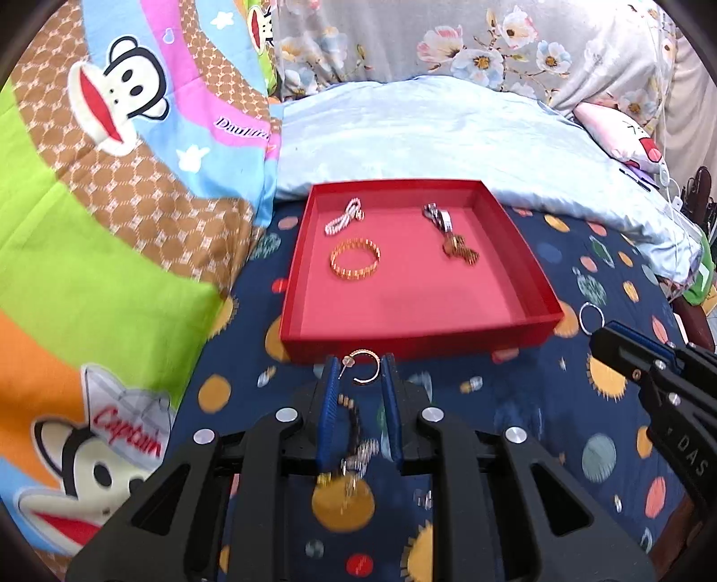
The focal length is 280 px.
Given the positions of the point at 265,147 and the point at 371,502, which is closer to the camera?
the point at 371,502

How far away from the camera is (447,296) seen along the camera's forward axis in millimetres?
278

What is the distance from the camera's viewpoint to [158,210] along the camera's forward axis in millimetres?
252

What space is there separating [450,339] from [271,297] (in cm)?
19.2

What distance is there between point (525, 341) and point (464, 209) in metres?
0.233

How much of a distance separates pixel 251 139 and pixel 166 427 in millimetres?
461

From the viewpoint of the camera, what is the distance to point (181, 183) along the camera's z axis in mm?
306

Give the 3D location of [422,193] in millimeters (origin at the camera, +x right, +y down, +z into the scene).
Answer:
(90, -137, 365)

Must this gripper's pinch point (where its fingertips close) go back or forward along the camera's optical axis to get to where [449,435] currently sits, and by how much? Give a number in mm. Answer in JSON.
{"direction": "back", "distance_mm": 68}

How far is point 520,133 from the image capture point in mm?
570

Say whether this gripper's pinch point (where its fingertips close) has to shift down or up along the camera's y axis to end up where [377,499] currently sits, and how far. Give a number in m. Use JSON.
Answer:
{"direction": "down", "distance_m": 0.119}

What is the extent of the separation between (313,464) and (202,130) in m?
0.508

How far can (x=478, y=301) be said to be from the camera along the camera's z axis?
270 millimetres

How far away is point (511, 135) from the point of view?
0.542 metres

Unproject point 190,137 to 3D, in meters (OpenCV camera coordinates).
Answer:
(-0.278, -0.254, 0.340)

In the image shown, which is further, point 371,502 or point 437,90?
point 437,90

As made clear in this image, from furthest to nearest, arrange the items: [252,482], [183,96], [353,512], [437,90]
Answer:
[437,90], [183,96], [353,512], [252,482]

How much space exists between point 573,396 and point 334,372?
239 millimetres

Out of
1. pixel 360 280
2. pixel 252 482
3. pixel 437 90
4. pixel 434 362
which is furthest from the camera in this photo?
pixel 437 90

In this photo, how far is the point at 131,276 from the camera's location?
20.1cm

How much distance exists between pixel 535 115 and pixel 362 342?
1.106 metres

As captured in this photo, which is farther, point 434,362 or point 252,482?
point 434,362

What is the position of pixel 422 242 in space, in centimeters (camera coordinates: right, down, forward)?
(8.0, -6.1, 33.5)

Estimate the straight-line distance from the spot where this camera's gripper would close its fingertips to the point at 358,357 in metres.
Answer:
0.097

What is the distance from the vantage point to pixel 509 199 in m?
0.367

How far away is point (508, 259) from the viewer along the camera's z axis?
288 mm

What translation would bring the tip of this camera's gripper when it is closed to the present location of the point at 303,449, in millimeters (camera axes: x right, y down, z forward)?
(-15, 8, -66)
